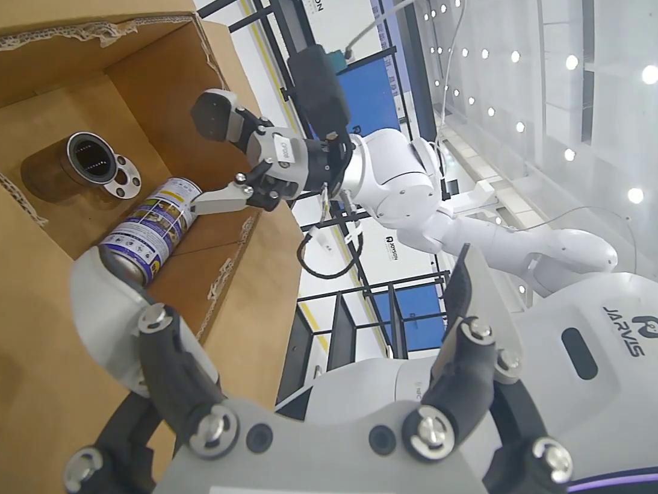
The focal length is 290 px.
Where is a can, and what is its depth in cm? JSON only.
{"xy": [153, 226], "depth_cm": 32.7}
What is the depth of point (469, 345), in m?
0.071
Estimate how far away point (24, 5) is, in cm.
14.3
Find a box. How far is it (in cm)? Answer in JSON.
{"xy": [153, 62], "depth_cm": 35.9}
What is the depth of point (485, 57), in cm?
495.4
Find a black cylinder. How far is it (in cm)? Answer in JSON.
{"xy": [68, 167], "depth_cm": 24.3}
